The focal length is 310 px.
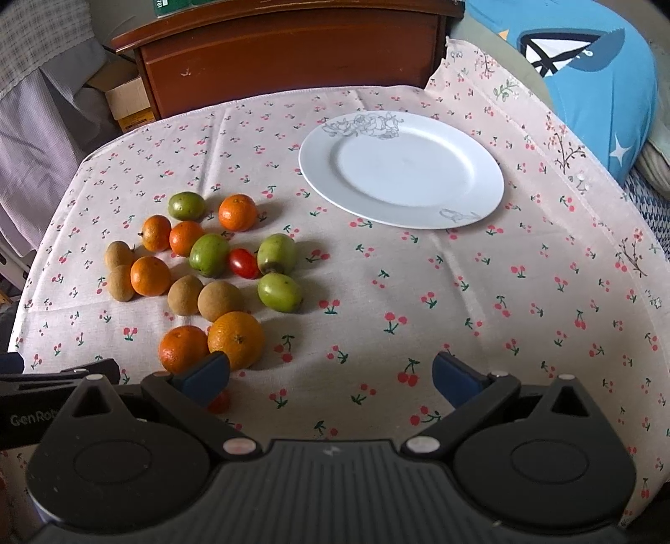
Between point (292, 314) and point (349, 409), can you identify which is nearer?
point (349, 409)

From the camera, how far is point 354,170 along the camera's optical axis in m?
0.284

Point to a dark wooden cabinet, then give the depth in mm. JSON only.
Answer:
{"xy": [289, 54], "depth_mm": 347}

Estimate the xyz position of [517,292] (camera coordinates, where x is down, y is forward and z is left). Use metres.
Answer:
(0.008, 0.205, -0.140)

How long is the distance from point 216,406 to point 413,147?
30.7 centimetres

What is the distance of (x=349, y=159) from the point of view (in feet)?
0.969

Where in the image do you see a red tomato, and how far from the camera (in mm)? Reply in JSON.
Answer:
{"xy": [243, 263], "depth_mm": 213}

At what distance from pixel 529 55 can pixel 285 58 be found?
314 millimetres

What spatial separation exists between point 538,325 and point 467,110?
30.6 cm

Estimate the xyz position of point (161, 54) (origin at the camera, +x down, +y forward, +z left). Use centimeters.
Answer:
(-31.6, 29.8, 23.6)

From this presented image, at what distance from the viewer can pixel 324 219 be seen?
0.254m

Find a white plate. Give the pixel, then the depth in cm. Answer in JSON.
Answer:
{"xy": [401, 167], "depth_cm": 28.7}

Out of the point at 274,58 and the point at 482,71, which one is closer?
the point at 482,71

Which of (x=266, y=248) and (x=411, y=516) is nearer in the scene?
(x=411, y=516)

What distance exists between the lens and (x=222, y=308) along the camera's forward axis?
0.187 m

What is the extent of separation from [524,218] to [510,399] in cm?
24.0

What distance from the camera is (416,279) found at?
215 mm

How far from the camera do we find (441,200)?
25.9 centimetres

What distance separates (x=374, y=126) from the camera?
1.073 ft

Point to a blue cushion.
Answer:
(586, 71)

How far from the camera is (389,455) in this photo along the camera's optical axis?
5.3cm
